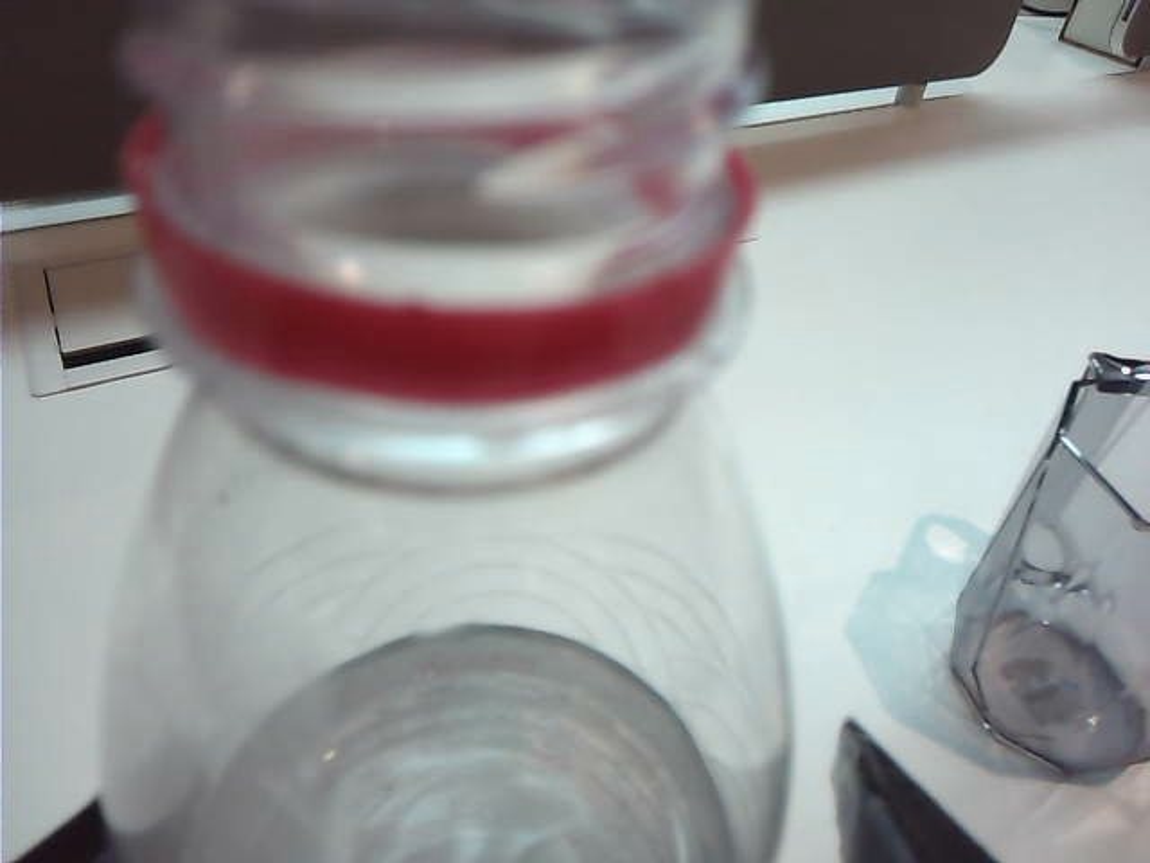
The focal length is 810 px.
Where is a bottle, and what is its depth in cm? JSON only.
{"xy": [444, 610], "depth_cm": 28.7}
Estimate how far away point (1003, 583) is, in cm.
24.5
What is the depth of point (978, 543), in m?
0.329
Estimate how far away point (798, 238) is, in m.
0.529
